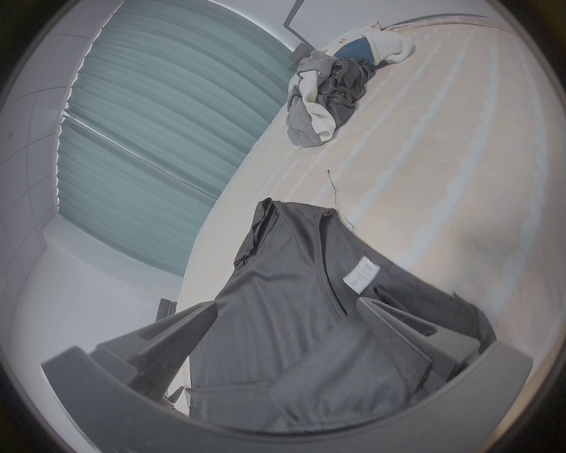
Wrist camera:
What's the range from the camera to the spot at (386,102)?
19 centimetres.
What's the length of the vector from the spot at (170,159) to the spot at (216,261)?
147 centimetres.
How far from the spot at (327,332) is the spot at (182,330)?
13 centimetres.
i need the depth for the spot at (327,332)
13 centimetres.
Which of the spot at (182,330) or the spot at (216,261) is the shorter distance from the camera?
The spot at (182,330).
